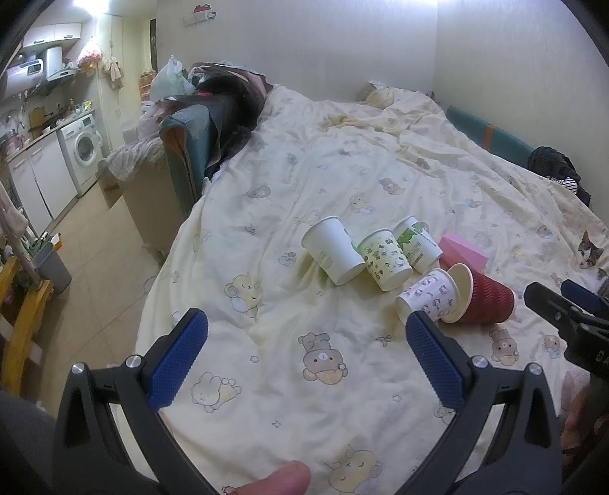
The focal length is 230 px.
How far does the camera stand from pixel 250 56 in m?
1.15

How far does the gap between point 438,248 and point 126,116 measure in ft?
10.86

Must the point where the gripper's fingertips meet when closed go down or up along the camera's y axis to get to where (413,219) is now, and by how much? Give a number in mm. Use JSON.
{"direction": "up", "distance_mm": 76}

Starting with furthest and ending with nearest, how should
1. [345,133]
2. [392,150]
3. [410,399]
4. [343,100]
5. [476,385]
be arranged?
[343,100] > [345,133] > [392,150] > [410,399] > [476,385]

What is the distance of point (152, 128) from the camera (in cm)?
64.0

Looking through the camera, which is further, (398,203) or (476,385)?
(398,203)

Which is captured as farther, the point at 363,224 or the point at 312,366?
the point at 363,224

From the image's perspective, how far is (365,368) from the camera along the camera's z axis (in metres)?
0.24

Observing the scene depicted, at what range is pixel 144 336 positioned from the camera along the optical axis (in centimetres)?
24.0

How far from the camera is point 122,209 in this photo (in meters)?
1.35

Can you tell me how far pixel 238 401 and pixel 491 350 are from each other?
0.36 m

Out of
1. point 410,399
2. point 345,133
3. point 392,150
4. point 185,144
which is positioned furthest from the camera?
point 345,133

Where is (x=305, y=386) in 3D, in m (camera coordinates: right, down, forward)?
(0.000, 0.155, 0.222)

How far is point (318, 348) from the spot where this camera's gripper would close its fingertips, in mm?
162

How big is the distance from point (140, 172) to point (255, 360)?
2.394ft

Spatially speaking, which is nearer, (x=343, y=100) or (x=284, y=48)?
(x=284, y=48)

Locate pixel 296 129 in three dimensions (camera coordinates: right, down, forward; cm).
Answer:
(-3.4, -43.1, 80.7)

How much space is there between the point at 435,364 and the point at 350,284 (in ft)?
0.88

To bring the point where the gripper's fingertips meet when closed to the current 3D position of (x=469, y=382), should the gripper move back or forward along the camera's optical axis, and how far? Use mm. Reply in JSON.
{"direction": "back", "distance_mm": 77}

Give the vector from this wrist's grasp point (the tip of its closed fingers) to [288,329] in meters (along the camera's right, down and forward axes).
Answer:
(-0.021, 0.072, 0.150)

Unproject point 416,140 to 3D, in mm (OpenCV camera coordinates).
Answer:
(493, -458, 884)

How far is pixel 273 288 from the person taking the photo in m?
0.33

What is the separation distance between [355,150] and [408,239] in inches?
20.12

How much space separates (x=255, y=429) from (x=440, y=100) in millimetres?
2020

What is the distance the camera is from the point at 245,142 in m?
0.76

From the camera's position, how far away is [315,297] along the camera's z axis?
1.045 feet

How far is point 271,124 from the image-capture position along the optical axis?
84.3 cm
